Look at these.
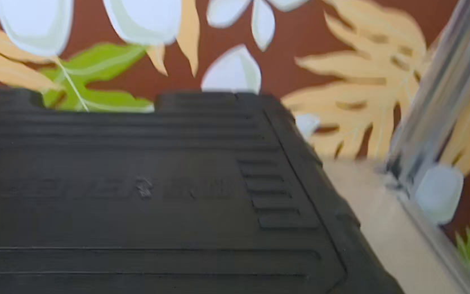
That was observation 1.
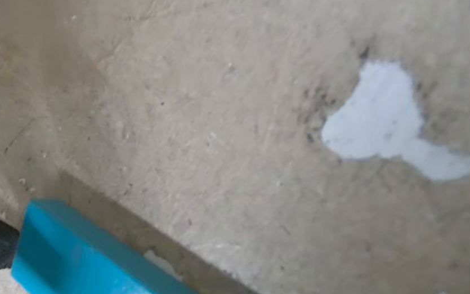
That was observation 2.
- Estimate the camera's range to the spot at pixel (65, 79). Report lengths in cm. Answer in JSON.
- {"estimate_cm": 13.7}
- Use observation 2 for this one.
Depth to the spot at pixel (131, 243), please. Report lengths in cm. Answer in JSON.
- {"estimate_cm": 11.8}
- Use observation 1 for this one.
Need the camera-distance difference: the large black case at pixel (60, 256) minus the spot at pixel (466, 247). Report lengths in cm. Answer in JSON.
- {"estimate_cm": -26.4}
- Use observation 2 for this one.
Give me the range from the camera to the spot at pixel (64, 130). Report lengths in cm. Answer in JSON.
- {"estimate_cm": 13.5}
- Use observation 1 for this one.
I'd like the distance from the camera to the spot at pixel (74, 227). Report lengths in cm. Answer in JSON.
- {"estimate_cm": 21.2}
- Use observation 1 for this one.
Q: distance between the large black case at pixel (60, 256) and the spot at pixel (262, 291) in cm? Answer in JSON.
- {"estimate_cm": 11.1}
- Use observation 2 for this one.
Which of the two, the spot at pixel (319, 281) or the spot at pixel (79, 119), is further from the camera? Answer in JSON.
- {"estimate": "spot at pixel (79, 119)"}
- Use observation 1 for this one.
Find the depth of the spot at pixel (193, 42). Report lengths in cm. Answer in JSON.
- {"estimate_cm": 42.0}
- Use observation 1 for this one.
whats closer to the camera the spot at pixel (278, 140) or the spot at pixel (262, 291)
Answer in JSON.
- {"estimate": "spot at pixel (262, 291)"}
